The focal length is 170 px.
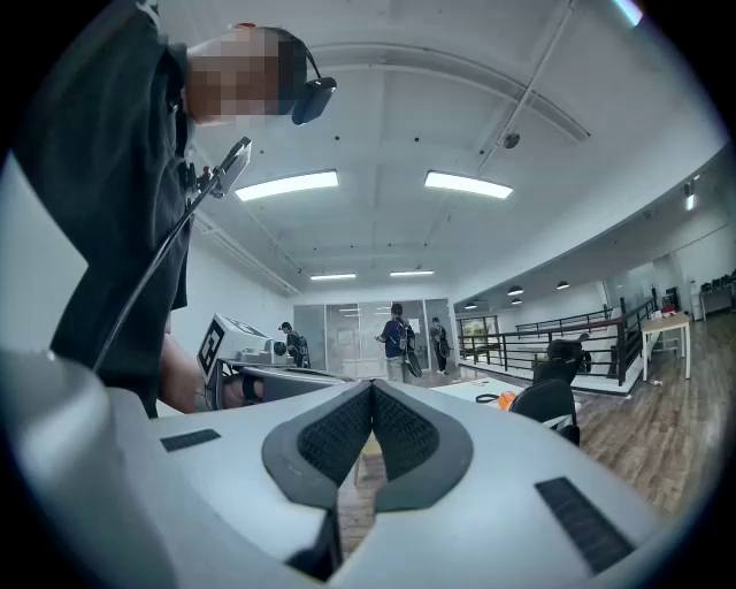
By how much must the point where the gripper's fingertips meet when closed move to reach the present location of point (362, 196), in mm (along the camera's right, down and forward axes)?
(-178, -1862, 2836)

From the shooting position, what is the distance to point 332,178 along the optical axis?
1.589 meters

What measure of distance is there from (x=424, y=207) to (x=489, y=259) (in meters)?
2.160

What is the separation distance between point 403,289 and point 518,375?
13.158 feet

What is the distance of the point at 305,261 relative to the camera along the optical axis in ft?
16.603

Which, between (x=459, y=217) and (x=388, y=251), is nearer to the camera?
(x=459, y=217)

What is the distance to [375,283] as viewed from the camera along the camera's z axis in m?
5.694

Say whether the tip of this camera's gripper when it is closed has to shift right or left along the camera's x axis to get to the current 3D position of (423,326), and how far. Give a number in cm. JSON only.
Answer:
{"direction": "right", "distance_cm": 168.6}

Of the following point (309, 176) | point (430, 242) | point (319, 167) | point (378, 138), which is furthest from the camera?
point (430, 242)

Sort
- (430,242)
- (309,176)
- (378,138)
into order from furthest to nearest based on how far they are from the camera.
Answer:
(430,242) > (378,138) > (309,176)

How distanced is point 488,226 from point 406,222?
2064 millimetres

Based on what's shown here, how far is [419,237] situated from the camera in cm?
440.7

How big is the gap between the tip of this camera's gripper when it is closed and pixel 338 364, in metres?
5.426

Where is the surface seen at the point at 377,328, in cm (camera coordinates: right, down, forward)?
(15.4, 107.1, 534.1)

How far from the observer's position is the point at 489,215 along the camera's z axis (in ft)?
10.822

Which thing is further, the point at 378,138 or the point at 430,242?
the point at 430,242

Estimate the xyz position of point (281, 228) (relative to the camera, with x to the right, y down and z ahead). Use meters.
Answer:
(-2.116, -1.522, 3.590)

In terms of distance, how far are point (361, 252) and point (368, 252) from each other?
0.652 ft

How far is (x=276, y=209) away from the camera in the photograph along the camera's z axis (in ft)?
9.868

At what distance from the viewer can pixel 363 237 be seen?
4.291 metres

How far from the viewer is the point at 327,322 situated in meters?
5.302

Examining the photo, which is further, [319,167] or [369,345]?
[369,345]

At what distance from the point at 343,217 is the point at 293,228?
120.5cm

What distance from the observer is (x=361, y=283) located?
18.599ft

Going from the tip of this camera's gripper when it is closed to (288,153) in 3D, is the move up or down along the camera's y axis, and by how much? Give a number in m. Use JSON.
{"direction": "up", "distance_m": 2.015}

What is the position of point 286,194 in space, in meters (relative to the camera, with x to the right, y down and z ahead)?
(-1.542, -1.782, 2.677)

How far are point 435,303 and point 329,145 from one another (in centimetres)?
528.1
